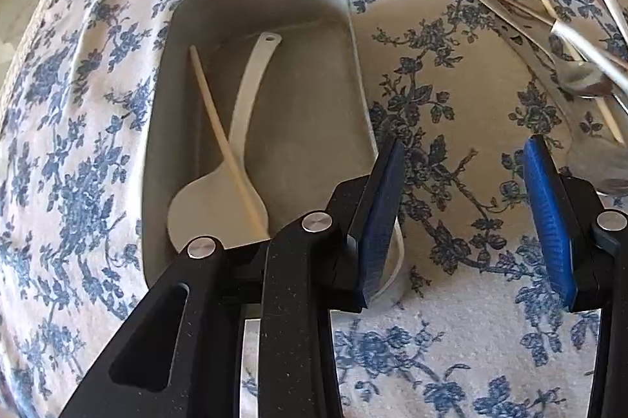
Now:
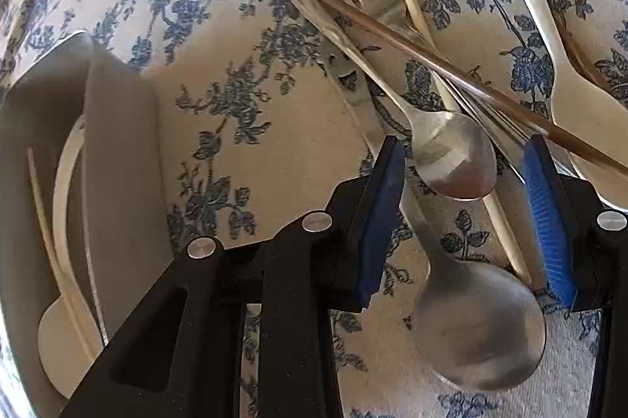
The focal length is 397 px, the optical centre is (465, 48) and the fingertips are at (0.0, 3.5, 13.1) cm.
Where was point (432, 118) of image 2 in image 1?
[569, 64]
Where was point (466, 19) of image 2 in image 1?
[579, 20]
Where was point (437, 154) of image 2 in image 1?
[580, 77]
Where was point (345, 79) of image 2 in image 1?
[514, 38]
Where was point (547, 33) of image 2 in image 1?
[626, 34]
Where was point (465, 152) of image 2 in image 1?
[595, 77]
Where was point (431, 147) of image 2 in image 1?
[574, 74]
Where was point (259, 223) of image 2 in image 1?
[457, 113]
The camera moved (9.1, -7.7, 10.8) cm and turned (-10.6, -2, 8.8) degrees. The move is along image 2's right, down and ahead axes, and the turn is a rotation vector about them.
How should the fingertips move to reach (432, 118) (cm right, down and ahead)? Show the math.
Same point in image 1: (569, 64)
Lens distortion: small
Corrected for the turn = (569, 64) rotated by (10.6, 2, -8.8) degrees = (581, -27)
Parallax in x = 581 - 432 = 149 px
Pixels from centre = 581 - 465 = 116 px
Depth = (focal length * move right - pixels from centre * move ahead) / parallax = (397 * 9.1 - 116 * 10.8) / 149 = (3612.7 - 1252.8) / 149 = 2359.9 / 149 = 15.8 cm
Right of the camera = (x - centre x) * depth / focal length = (432 - 465) * 15.8 / 397 = -1.3 cm
Down from the camera = (y - centre y) * depth / focal length = (118 - 48) * 15.8 / 397 = 2.8 cm
From the fingertips = (right, down, depth) - fingertips = (-1.3, 2.8, 15.8) - (0.0, 3.5, 13.1) = (-1.3, -0.7, 2.7) cm
Between the fingers? no
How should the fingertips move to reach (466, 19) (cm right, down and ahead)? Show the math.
Same point in image 1: (579, 20)
Lens distortion: small
Corrected for the turn = (579, 20) rotated by (10.6, 2, -8.8) degrees = (587, -75)
Parallax in x = 587 - 466 = 121 px
Pixels from centre = 587 - 465 = 122 px
Depth = (focal length * move right - pixels from centre * move ahead) / parallax = (397 * 9.1 - 122 * 10.8) / 121 = (3612.7 - 1317.6) / 121 = 2295.1 / 121 = 19.0 cm
Right of the camera = (x - centre x) * depth / focal length = (466 - 465) * 19.0 / 397 = 0.0 cm
Down from the camera = (y - centre y) * depth / focal length = (19 - 48) * 19.0 / 397 = -1.4 cm
From the fingertips = (right, down, depth) - fingertips = (0.0, -1.4, 19.0) - (0.0, 3.5, 13.1) = (0.0, -4.9, 5.9) cm
Between the fingers? no
